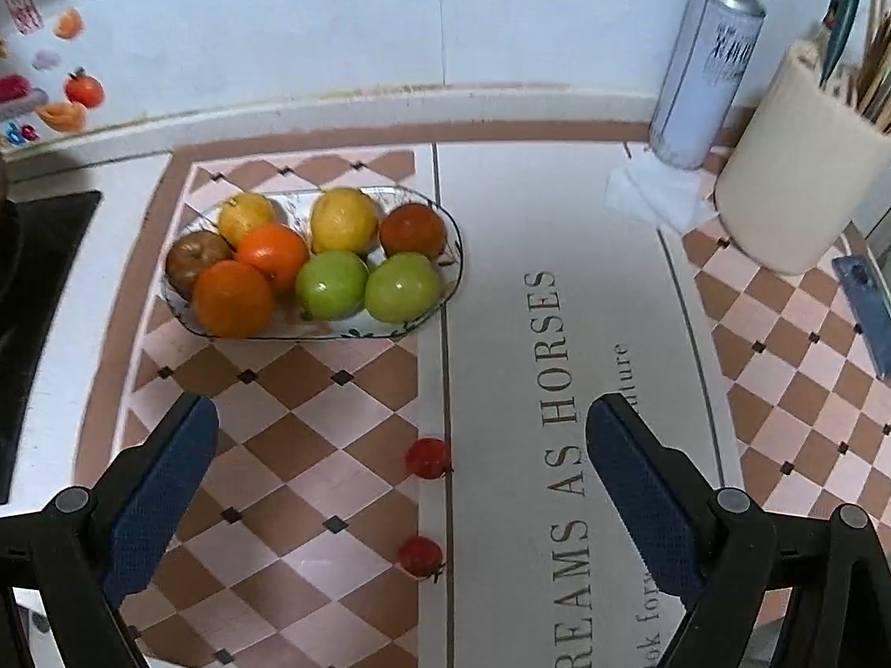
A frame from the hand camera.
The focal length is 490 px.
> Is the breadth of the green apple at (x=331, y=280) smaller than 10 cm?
yes
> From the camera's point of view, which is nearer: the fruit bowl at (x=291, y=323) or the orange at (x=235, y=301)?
the orange
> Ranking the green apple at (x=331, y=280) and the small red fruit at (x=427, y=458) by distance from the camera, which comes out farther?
the green apple
